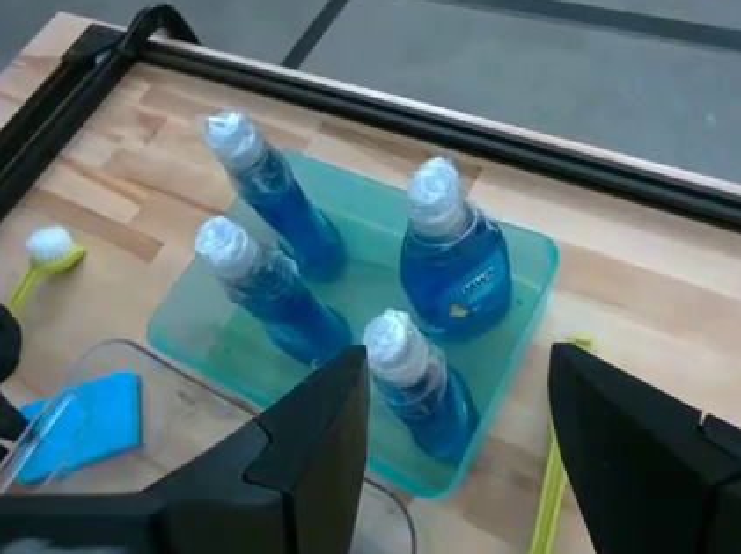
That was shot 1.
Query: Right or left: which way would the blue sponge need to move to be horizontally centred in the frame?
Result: right
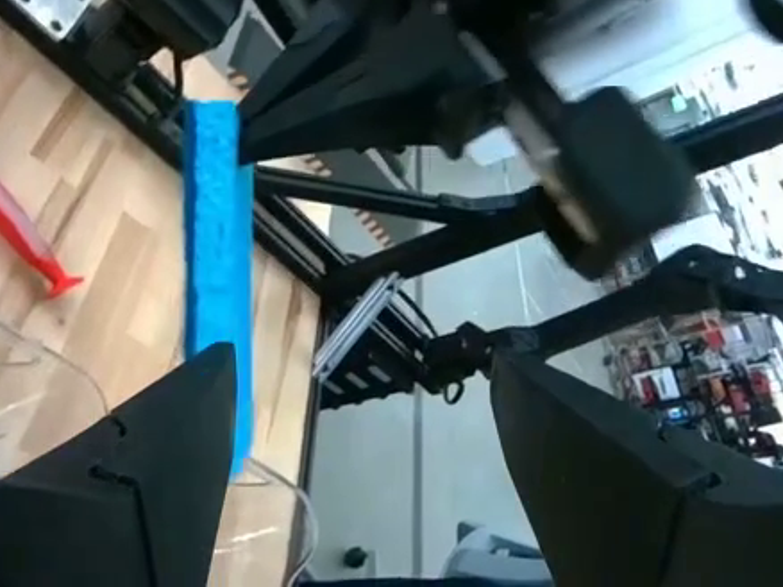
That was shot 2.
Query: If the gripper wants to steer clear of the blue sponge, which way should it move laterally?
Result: right
